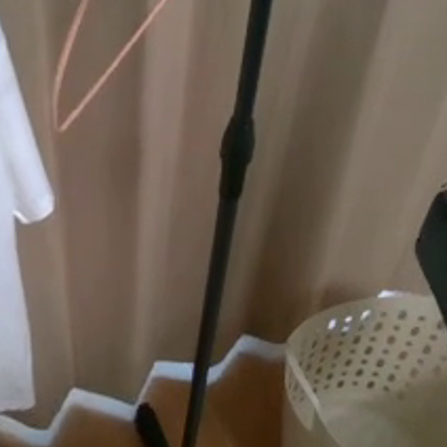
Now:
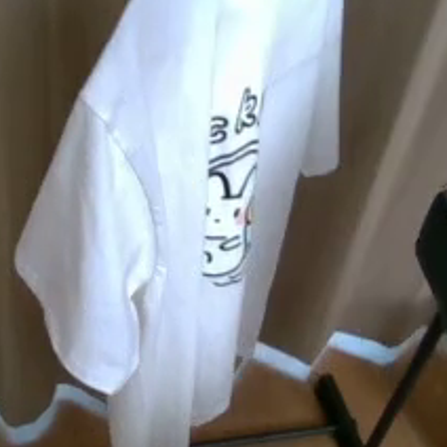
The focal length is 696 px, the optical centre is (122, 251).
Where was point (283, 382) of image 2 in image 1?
[107, 423]
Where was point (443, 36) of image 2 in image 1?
[157, 59]
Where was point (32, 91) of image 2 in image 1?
out of view
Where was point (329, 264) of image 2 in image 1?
[115, 296]
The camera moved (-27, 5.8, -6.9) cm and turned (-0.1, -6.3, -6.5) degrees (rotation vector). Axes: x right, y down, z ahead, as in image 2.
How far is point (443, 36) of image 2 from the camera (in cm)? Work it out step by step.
Match in image 1: (157, 59)
Lens distortion: small
Corrected for the turn = (157, 59) rotated by (0.1, 6.3, 6.5) degrees = (256, 65)
Parallax in x = 256 − 443 = -187 px
Pixels from centre = 256 − 122 = 134 px
Depth = (focal length × move right − pixels from centre × move ahead) ÷ parallax = (696 × (-27) − 134 × (-6.9)) ÷ (-187) = (-18792 − (-924.6)) ÷ (-187) = -17867.4 ÷ (-187) = 95.5 cm
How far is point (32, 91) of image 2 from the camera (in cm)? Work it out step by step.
Match in image 1: out of view, so can't triangulate
Estimated depth ≈ 90.9 cm
